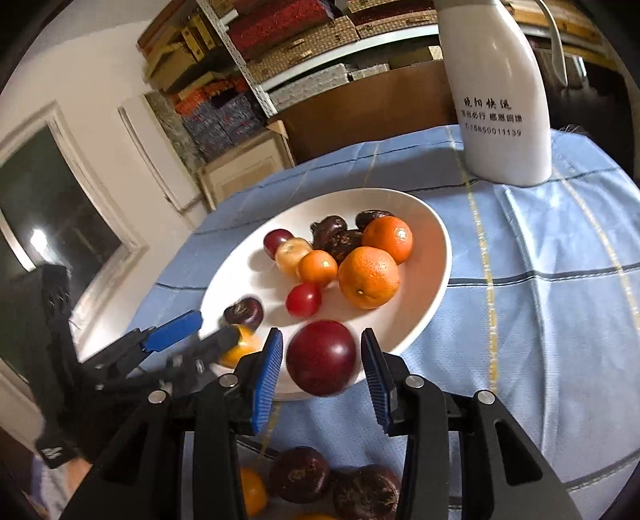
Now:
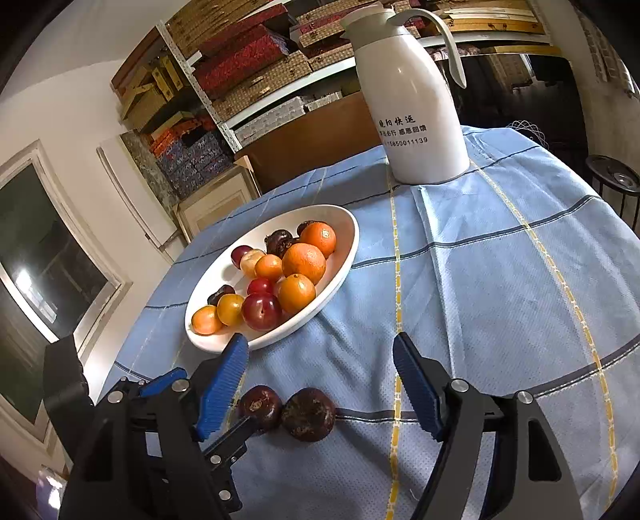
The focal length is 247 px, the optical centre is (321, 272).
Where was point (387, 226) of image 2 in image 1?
[471, 232]
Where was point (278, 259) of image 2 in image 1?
[331, 260]
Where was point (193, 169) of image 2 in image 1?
[221, 132]
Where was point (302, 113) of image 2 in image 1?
[346, 81]
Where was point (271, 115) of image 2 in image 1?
[311, 80]
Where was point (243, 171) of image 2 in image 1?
[276, 136]
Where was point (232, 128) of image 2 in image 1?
[267, 91]
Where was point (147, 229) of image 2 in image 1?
[168, 191]
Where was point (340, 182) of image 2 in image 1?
[397, 161]
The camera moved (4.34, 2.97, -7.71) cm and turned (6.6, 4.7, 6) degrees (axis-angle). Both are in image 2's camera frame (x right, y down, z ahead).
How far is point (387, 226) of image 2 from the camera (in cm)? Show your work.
Match in image 1: (471, 232)
Lens distortion: too large to triangulate
Depth ≈ 30.5 cm
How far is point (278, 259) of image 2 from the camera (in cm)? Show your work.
Match in image 1: (331, 260)
Lens distortion: small
With the camera's turn undone = (331, 260) rotated by (-6.6, -4.7, -6) degrees = (311, 289)
Shift in x = 311 - 278 = 33 px
Pixels from centre = 311 - 321 = -10 px
Depth = (focal length * move right - pixels from centre * move ahead) / shift = (247 * 4.34 - (-10) * (-7.71)) / 33 = (1071.98 - 77.1) / 33 = 994.88 / 33 = 30.1 cm
